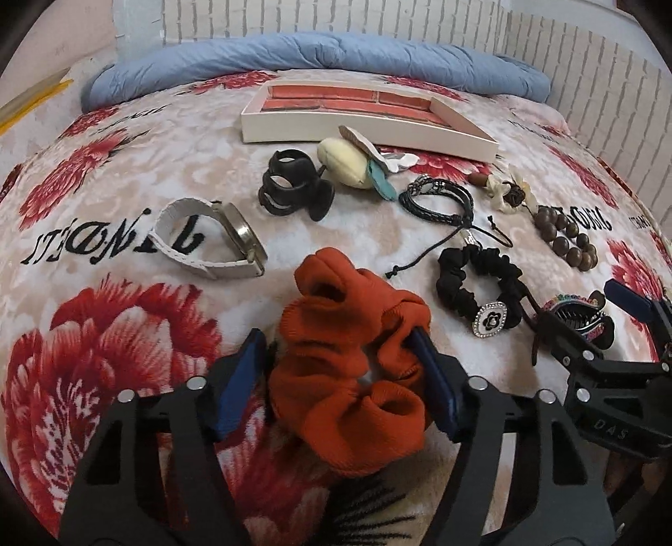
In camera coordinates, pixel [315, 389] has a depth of 8.6 cm.
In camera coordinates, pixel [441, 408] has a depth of 7.2 cm.
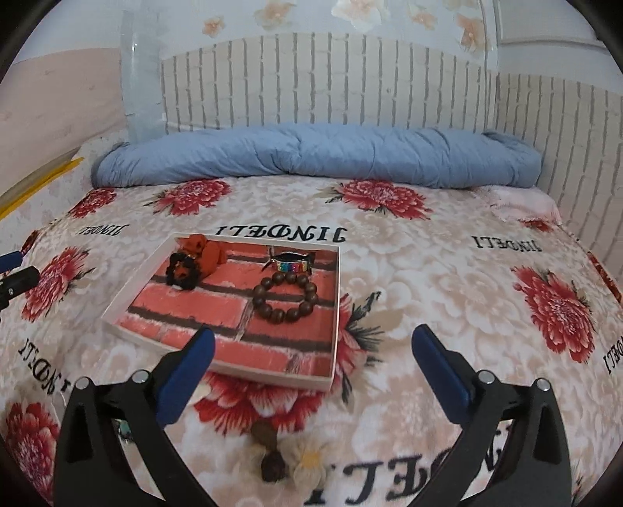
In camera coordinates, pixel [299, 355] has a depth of 26.9 cm.
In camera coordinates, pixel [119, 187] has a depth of 79.9 cm.
